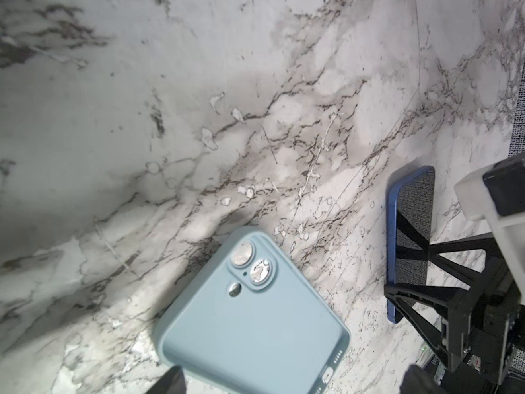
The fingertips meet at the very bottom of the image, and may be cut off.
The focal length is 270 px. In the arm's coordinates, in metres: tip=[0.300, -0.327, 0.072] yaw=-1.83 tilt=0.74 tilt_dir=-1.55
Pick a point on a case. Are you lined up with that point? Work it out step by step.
Case: at (254, 323)
Going straight down, the gripper lands at: (208, 306)
Error right in the picture ≈ 0.027 m
Error up in the picture ≈ -0.022 m
Picture right, in the arm's axes = (cos(yaw), sin(yaw)) = (cos(-1.83), sin(-1.83)) = (-0.256, -0.967)
Picture up, in the arm's axes = (-sin(yaw), cos(yaw)) = (0.967, -0.256)
Move = error right * picture right + error up * picture up = 0.027 * (-0.256, -0.967) + (-0.022) * (0.967, -0.256) = (-0.028, -0.020) m
Target = tip + move = (0.300, -0.327) + (-0.028, -0.020) = (0.272, -0.347) m
Distance to move = sqrt((-0.028)^2 + (-0.020)^2) = 0.034 m
Lined up (within 0.02 m)? 0.034 >= 0.02, so no
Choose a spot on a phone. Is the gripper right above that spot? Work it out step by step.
Phone: at (409, 215)
Going straight down, the gripper lands at: (208, 306)
Error right in the picture ≈ 0.190 m
Error up in the picture ≈ 0.018 m
Picture right, in the arm's axes = (cos(yaw), sin(yaw)) = (cos(-1.83), sin(-1.83)) = (-0.256, -0.967)
Picture up, in the arm's axes = (-sin(yaw), cos(yaw)) = (0.967, -0.256)
Move = error right * picture right + error up * picture up = 0.190 * (-0.256, -0.967) + 0.018 * (0.967, -0.256) = (-0.031, -0.188) m
Target = tip + move = (0.300, -0.327) + (-0.031, -0.188) = (0.269, -0.515) m
Distance to move = sqrt((-0.031)^2 + (-0.188)^2) = 0.191 m
Lined up (within 0.02 m)? 0.191 >= 0.02, so no
